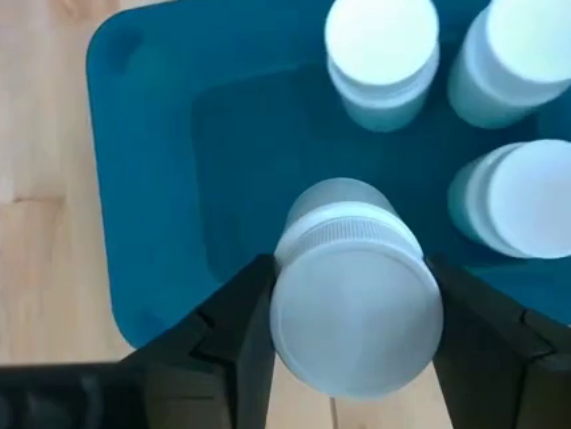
Operator: Tell me whether the spot at x=278, y=56 is closer to the camera than the spot at x=526, y=83. True or false?
Robot: false
Operator: is the camera less than 8 centimeters away from the spot at x=398, y=56
True or false?
Robot: false
Operator: What is the distance between the camera and the spot at x=365, y=195? No need to be exact.
Robot: 12 centimeters
Operator: If I'm looking through this camera, how far away is the spot at x=20, y=200? No need to be exact.
Robot: 26 centimeters
Operator: Estimate, in the real 3D scene, the distance from the spot at x=398, y=56 to the spot at x=171, y=32. No need to be exact.
Robot: 9 centimeters
Operator: How far away does the spot at x=395, y=113 sit from the point where this was shot? No need to be exact.
Robot: 17 centimeters
Operator: i need the depth for the spot at x=171, y=32
No need to be exact.
Robot: 17 centimeters
